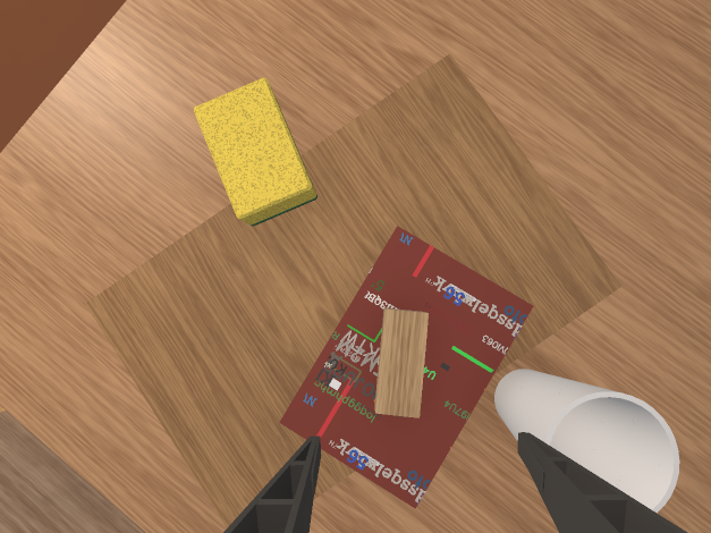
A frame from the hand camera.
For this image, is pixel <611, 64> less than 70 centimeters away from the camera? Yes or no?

Yes

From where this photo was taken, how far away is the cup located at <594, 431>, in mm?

267 millimeters

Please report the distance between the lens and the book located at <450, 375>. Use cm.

30.8 centimeters

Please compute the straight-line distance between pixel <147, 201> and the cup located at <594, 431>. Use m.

0.401 meters

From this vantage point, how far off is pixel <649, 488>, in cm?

21.5 centimeters

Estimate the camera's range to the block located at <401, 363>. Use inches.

11.5 inches

